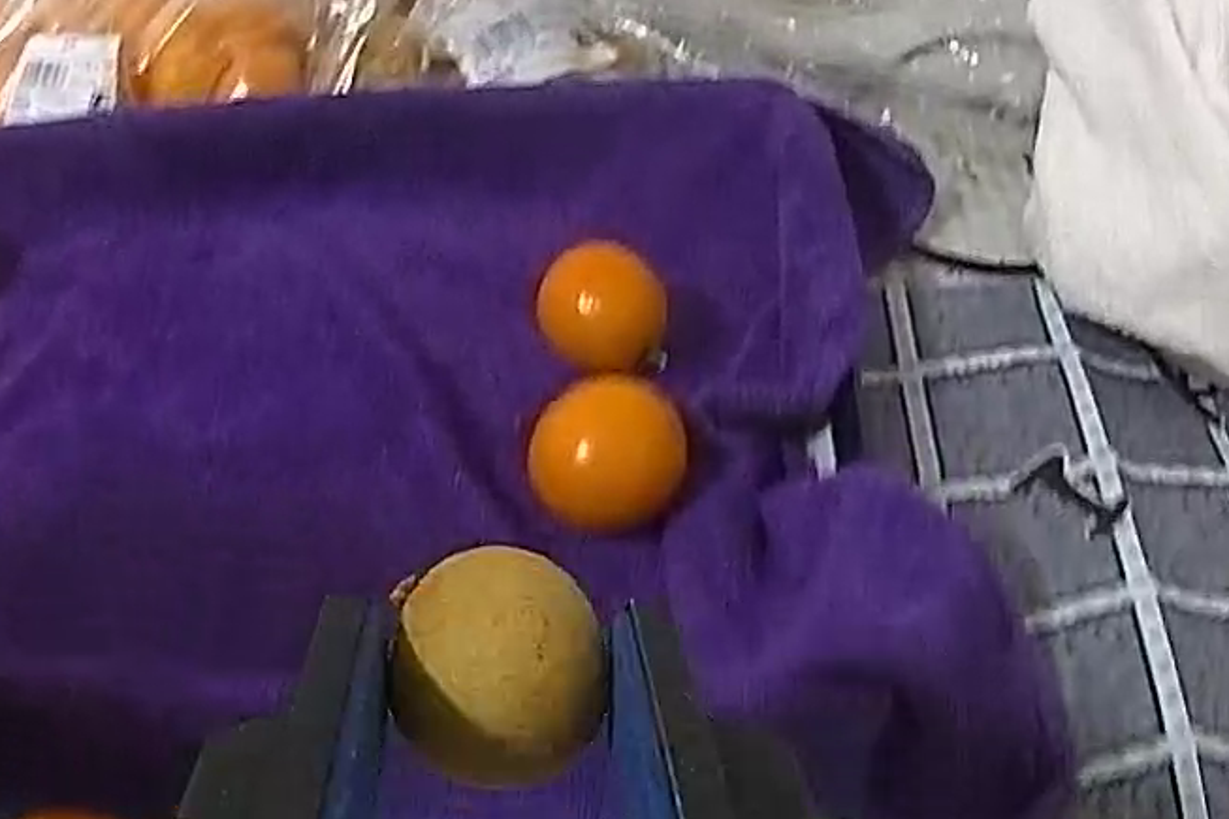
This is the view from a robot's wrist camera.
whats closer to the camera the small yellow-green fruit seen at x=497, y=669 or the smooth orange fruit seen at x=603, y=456 Pretty sure it's the small yellow-green fruit.
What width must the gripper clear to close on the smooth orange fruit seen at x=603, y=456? Just about 0.035 meters.
